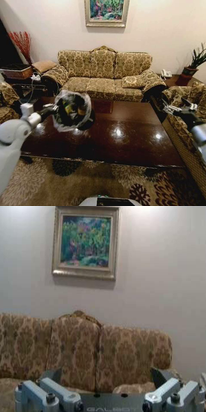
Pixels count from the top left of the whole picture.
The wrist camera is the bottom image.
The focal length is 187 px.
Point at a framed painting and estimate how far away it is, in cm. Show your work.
Location: (85, 241)
Endpoints: (53, 240), (117, 244)
Span in the image = √((117 − 53)² + (244 − 240)²) = 64 px
Physical span ≈ 77.1 cm
Distance from the camera = focal length × physical span / span in the image = 187 × 77.1 / 64 = 225.3 cm
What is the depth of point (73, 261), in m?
2.26
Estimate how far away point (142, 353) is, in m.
1.85
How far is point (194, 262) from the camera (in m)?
2.12
